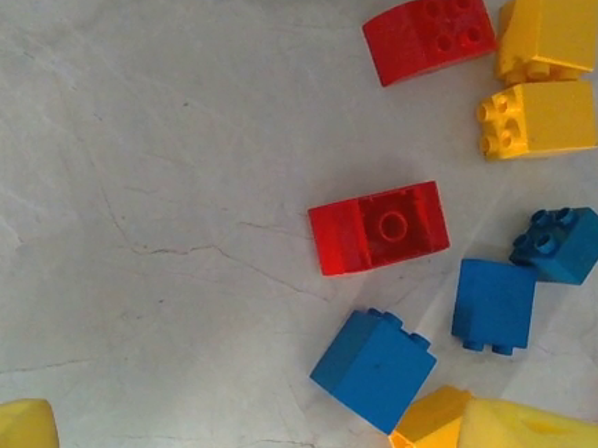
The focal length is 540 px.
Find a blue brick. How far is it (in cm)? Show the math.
Location: (376, 365)
Edge pixels: (336, 338), (417, 393)
Apparent span = sqrt((417 - 336)^2 + (393 - 338)^2) = 98 px
Physical span ≈ 4.1 cm
Distance from the camera = focal length * physical span / apparent span = 540 * 4.1 / 98 = 22.6 cm
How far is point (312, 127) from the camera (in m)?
0.26
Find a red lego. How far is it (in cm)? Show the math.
Location: (434, 32)
Edge pixels: (371, 52), (486, 15)
Apparent span = sqrt((486 - 371)^2 + (52 - 15)^2) = 121 px
Physical span ≈ 5.6 cm
Distance from the camera = focal length * physical span / apparent span = 540 * 5.6 / 121 = 25.0 cm
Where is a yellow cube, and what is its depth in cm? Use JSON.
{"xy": [547, 28], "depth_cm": 24.6}
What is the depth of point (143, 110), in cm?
24.1
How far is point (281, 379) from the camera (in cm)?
24.8
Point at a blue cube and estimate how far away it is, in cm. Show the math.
Location: (496, 291)
Edge pixels: (488, 344), (500, 263)
Apparent span = sqrt((500 - 488)^2 + (344 - 263)^2) = 82 px
Physical span ≈ 3.8 cm
Distance from the camera = focal length * physical span / apparent span = 540 * 3.8 / 82 = 25.0 cm
